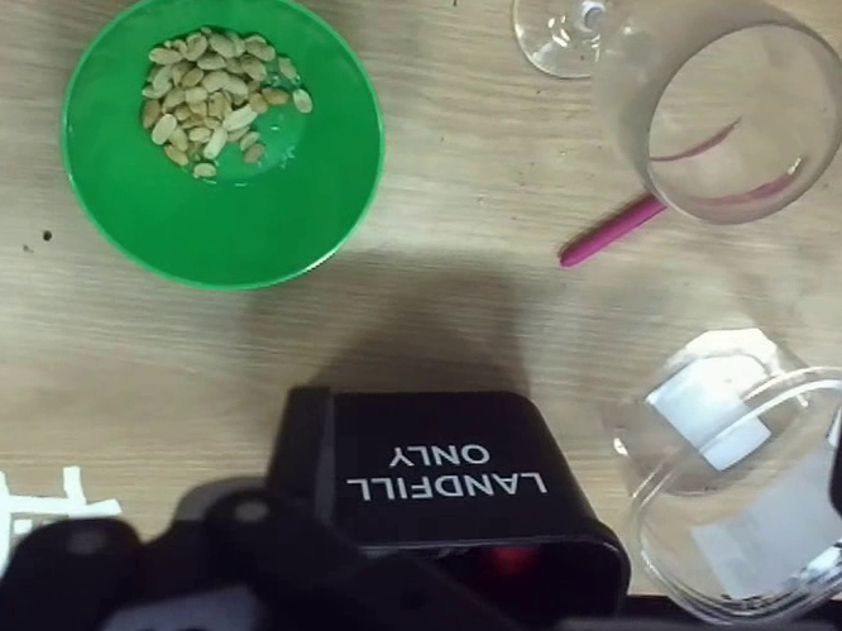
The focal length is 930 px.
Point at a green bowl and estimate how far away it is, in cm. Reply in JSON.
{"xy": [235, 230], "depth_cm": 51.3}
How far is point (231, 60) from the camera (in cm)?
49.0
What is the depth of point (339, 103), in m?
0.479
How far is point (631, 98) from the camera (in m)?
0.351
